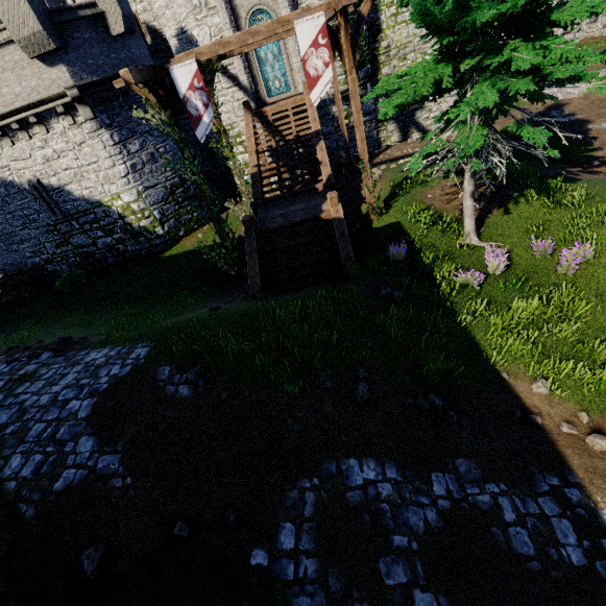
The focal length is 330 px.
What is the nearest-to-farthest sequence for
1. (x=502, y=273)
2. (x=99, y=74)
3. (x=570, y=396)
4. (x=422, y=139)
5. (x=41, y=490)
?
1. (x=41, y=490)
2. (x=570, y=396)
3. (x=502, y=273)
4. (x=422, y=139)
5. (x=99, y=74)

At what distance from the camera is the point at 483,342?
23.9ft

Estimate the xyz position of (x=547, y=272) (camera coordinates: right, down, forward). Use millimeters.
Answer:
(6437, -819, 9051)

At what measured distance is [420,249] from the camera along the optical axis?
418 inches

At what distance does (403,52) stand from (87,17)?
16417mm

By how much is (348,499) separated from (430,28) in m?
9.38

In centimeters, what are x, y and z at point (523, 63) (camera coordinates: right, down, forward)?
(415, -455, 636)

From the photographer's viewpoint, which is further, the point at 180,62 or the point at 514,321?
the point at 180,62

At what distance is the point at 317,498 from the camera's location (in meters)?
5.03

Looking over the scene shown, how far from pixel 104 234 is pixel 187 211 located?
4.82 meters

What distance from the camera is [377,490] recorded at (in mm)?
5164

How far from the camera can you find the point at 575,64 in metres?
7.84

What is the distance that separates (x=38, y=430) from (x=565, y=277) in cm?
1214

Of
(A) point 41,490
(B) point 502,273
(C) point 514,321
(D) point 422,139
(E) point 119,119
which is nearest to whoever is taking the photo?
(A) point 41,490

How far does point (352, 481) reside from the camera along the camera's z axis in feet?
17.2

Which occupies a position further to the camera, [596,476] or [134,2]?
[134,2]

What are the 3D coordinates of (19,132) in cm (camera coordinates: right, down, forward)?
(-1369, -821, 1543)

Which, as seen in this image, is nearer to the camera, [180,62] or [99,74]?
[180,62]

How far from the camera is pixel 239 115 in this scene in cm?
1884

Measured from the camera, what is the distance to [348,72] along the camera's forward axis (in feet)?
32.2

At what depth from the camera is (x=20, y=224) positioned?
719 inches

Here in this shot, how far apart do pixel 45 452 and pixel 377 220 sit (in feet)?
37.4

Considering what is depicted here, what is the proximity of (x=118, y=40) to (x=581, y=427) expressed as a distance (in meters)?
21.2
